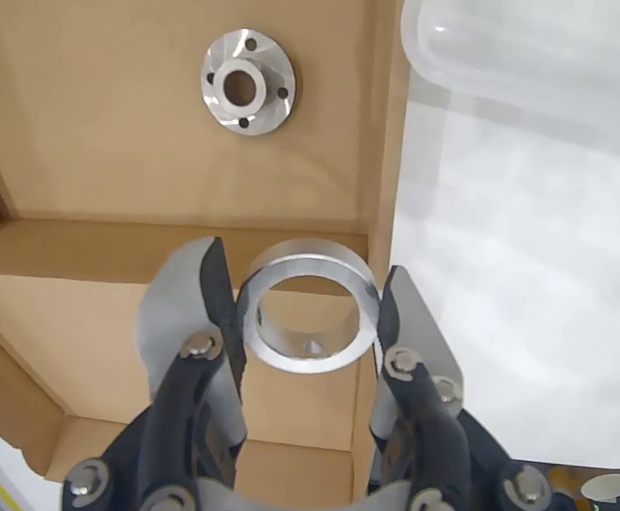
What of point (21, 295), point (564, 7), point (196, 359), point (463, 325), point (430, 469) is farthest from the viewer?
point (463, 325)

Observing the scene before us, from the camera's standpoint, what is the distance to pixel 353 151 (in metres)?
0.240

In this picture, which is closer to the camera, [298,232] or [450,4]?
[450,4]

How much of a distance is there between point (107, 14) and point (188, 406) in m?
0.240

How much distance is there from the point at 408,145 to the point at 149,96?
0.552 ft

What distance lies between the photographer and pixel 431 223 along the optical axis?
263 mm

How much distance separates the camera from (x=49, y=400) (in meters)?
0.342

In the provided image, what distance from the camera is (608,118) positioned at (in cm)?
21.9

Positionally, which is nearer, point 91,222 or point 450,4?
point 450,4

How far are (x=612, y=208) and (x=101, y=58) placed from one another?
1.127 ft

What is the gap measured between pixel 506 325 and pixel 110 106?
339 mm

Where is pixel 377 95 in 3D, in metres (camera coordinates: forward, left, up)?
(0.214, -0.038, 0.090)

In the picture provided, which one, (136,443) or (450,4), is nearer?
(136,443)

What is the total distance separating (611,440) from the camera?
0.349 metres

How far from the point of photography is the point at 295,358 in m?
0.136

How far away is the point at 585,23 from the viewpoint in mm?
196

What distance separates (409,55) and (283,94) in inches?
3.48

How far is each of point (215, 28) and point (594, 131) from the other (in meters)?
0.230

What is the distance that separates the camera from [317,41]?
0.692 ft

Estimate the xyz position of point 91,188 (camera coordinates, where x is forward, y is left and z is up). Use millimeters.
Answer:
(266, 164, 50)

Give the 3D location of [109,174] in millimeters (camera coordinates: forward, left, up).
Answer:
(260, 145, 59)

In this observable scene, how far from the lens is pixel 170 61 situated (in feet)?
0.727

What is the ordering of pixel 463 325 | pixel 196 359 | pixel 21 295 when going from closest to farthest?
pixel 196 359
pixel 21 295
pixel 463 325
